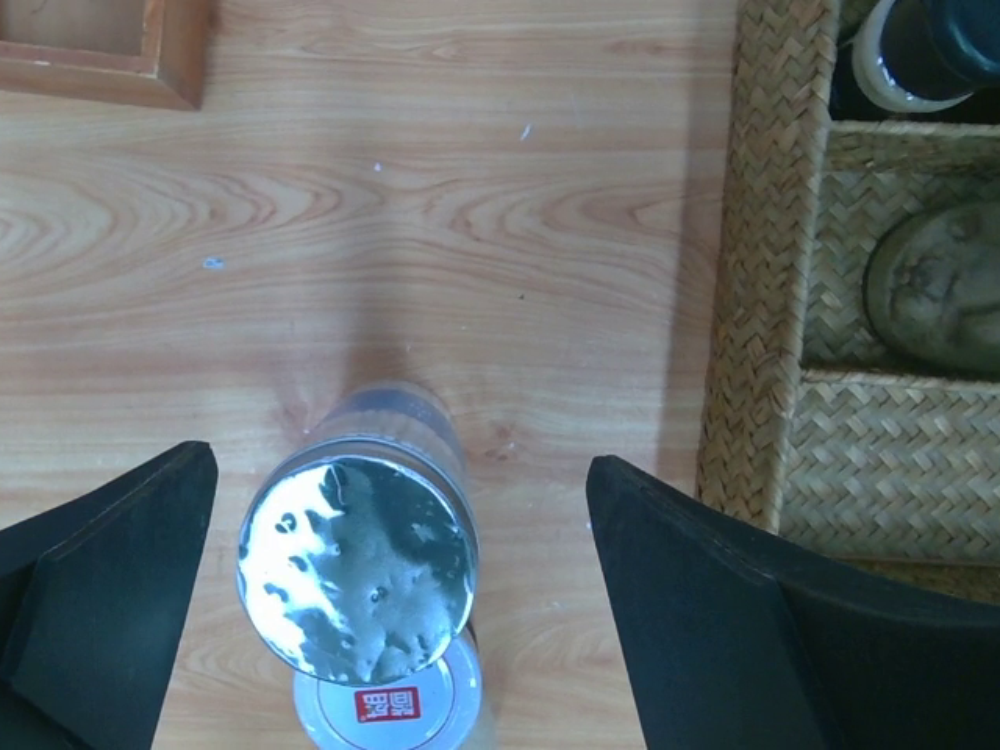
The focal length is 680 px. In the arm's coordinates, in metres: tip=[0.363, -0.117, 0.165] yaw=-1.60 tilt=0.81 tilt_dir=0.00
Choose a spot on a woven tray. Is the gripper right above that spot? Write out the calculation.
Woven tray: at (878, 460)
Spot straight below the gripper: (397, 465)
Offset right in the picture ≈ 0.206 m
Offset up in the picture ≈ -0.022 m
Picture right, in the arm's axes = (cos(yaw), sin(yaw)) = (cos(-1.60), sin(-1.60)) = (-0.029, -1.000)
Picture up, in the arm's axes = (-sin(yaw), cos(yaw)) = (1.000, -0.029)
Move = offset right × picture right + offset up × picture up = 0.206 × (-0.029, -1.000) + (-0.022) × (1.000, -0.029) = (-0.028, -0.205) m
Goal = tip + move = (0.363, -0.117) + (-0.028, -0.205) = (0.335, -0.322) m
Distance to move = √((-0.028)² + (-0.205)²) = 0.207 m
Lined up (within 0.02 m)? 0.207 ≥ 0.02, so no
